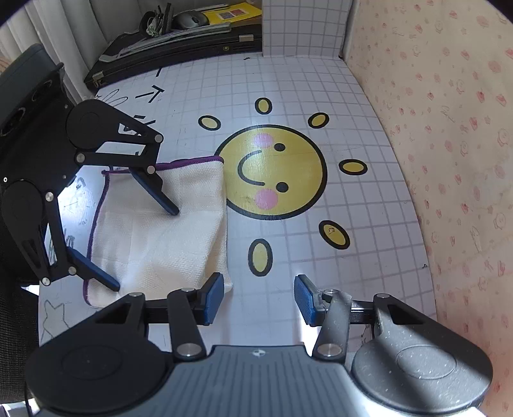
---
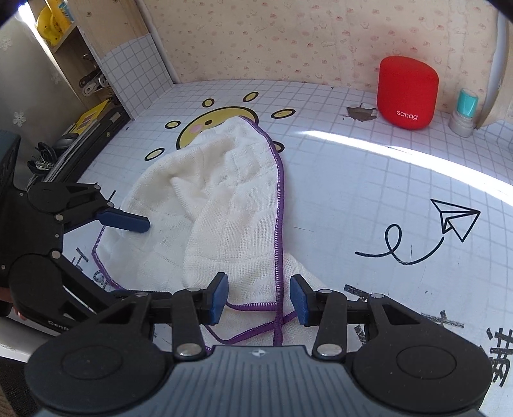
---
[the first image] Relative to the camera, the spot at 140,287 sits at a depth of 185 mm.
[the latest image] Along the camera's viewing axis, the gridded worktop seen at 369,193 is 204 mm out.
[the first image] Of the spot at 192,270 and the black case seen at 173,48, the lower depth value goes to the spot at 192,270.
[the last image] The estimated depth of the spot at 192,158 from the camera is 241 mm.
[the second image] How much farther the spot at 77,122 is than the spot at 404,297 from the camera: 293 mm.
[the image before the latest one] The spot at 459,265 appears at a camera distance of 161 mm.
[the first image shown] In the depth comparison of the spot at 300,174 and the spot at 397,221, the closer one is the spot at 397,221.
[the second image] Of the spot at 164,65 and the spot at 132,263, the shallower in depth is the spot at 132,263.
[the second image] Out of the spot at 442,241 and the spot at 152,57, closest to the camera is the spot at 442,241.
